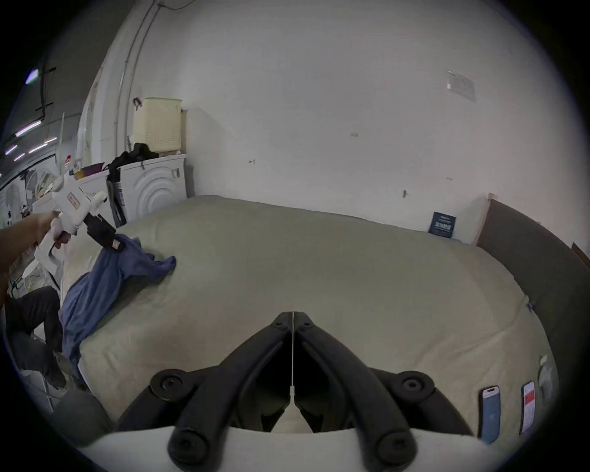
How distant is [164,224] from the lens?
0.692m

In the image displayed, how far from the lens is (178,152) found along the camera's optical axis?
1.141 meters

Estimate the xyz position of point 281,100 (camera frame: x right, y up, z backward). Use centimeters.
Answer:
(-8.6, 82.7, -85.8)

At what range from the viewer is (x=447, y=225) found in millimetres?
811

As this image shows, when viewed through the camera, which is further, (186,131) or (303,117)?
(186,131)

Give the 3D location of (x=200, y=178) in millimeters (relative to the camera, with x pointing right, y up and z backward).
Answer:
(-800, 494, -1292)

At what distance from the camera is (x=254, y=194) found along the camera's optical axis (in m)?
1.180

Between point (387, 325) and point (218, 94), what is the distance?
1.597 metres

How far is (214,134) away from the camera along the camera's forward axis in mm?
1089

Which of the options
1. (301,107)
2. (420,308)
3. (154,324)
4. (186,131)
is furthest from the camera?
(186,131)

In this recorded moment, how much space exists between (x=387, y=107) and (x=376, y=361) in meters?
1.092

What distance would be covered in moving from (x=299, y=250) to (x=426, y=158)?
876 millimetres

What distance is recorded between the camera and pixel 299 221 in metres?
0.835

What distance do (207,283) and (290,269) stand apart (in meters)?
0.229

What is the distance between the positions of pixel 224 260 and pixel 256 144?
2.826 ft

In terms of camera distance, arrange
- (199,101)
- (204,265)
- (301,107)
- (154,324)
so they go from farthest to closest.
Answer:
(199,101) > (301,107) > (204,265) > (154,324)

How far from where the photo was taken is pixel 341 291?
1.357ft

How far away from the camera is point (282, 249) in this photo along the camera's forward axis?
57.8 cm

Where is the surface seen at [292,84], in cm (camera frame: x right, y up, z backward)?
(-1.8, 91.1, -79.3)

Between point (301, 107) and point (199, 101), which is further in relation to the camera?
point (199, 101)

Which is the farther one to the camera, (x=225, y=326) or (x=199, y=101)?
(x=199, y=101)

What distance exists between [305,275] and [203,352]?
1.028 ft

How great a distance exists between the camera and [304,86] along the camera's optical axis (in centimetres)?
77.9
